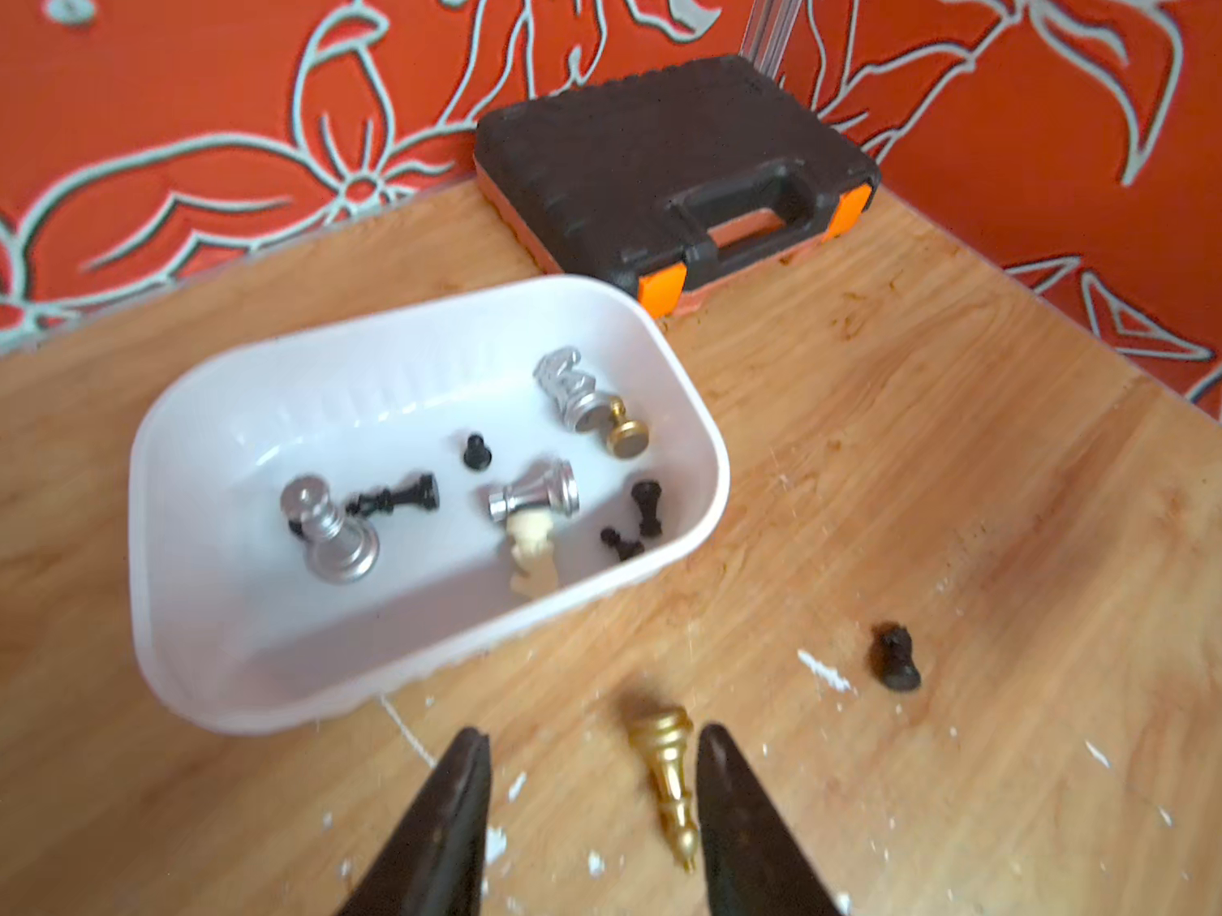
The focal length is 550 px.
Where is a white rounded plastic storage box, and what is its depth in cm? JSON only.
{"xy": [356, 403], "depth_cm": 30.2}
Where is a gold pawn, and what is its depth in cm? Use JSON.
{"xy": [664, 731], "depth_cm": 23.2}
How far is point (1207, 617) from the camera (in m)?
0.321
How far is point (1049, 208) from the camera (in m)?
0.490
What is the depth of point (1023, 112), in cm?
47.3
